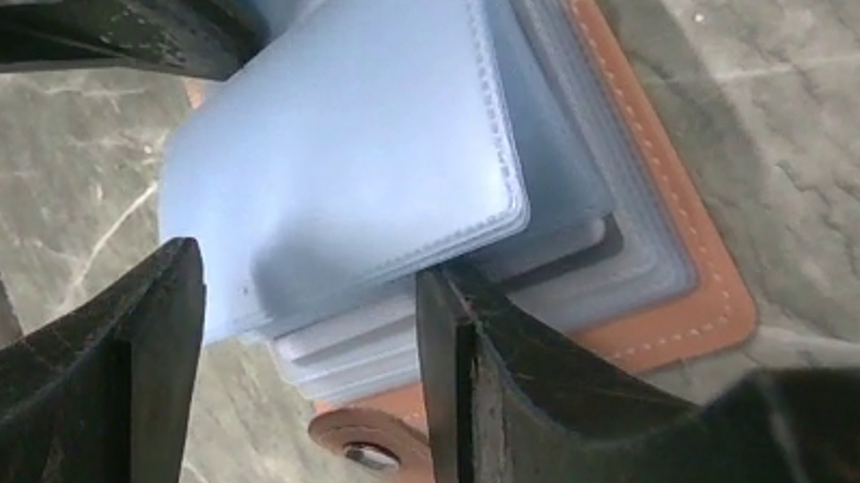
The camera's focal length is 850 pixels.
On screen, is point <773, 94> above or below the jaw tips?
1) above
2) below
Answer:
1
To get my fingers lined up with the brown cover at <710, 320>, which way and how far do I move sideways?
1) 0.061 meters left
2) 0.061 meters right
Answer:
2
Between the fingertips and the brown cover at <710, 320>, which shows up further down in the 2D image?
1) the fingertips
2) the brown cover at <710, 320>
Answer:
2
